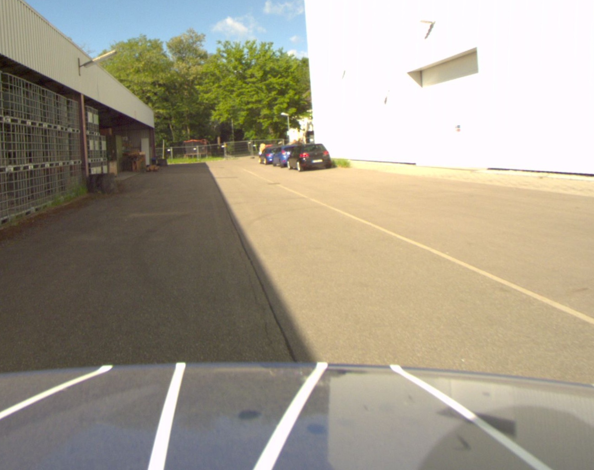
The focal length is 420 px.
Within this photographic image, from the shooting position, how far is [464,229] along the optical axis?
28.4 ft

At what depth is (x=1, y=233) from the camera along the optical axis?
25.3 ft

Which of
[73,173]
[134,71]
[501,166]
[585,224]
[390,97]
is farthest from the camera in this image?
[134,71]

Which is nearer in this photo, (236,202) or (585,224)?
(585,224)

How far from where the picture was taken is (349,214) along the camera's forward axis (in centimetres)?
1071

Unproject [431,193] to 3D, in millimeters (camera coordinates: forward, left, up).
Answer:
(13214, -3535, 1265)

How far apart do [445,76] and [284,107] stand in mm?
31972

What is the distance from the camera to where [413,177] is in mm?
17685

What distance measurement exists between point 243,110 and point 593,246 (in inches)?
1907

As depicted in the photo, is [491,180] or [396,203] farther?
[491,180]

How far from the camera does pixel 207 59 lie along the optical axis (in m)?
56.2

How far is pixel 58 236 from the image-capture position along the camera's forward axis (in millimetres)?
7811

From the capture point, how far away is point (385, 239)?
8058 millimetres

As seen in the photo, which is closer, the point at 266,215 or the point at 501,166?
the point at 266,215

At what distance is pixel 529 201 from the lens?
11017 millimetres

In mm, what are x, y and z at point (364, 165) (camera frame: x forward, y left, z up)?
(25563, -3524, 4048)

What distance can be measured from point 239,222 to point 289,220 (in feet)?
3.82

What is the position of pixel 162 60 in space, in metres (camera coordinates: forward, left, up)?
(47.18, 16.40, 21.25)

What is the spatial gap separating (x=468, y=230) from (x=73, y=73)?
41.4ft

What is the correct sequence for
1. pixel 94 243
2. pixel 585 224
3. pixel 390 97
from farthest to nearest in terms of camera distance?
pixel 390 97, pixel 585 224, pixel 94 243

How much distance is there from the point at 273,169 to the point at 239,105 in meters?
24.1

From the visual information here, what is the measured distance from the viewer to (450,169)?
1951cm

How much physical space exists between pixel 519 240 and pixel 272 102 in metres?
47.6
